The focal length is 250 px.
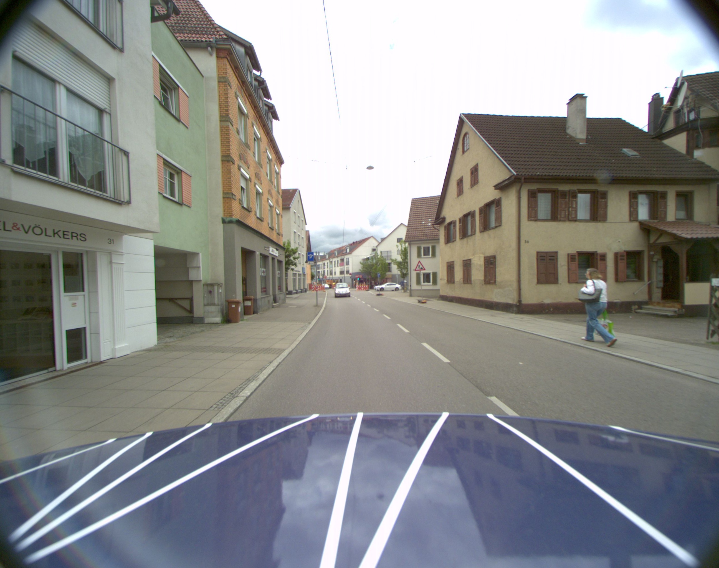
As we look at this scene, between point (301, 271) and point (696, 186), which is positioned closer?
point (696, 186)

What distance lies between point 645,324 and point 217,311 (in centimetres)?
1624

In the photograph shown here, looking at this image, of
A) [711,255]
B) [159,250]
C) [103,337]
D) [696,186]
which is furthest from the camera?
[696,186]

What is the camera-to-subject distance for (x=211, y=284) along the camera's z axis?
1009cm

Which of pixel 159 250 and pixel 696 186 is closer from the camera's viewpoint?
pixel 159 250

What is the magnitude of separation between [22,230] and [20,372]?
3.26 meters

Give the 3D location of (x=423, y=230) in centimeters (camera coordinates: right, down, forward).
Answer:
(606, -545, 2459)

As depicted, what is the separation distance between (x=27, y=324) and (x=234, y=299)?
515cm

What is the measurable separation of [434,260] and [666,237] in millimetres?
14141

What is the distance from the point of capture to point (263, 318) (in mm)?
12018

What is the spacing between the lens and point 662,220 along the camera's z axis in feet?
37.1

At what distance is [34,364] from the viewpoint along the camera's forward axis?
5.40 metres

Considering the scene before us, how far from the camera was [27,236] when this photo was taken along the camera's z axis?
396 cm

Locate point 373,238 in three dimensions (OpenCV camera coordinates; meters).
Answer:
(3.88, -14.78, 77.50)

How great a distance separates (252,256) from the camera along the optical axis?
1268 centimetres

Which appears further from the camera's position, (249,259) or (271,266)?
(271,266)

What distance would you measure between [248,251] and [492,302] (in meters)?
12.0

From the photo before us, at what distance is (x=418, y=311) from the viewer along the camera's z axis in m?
13.9

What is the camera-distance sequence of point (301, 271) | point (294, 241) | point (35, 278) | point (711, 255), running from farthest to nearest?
point (301, 271) → point (294, 241) → point (711, 255) → point (35, 278)

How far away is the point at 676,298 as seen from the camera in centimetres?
1162

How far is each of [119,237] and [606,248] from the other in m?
16.8

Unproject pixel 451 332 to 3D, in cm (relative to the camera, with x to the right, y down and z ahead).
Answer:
(290, 146, 809)

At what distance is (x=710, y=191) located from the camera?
11443 mm
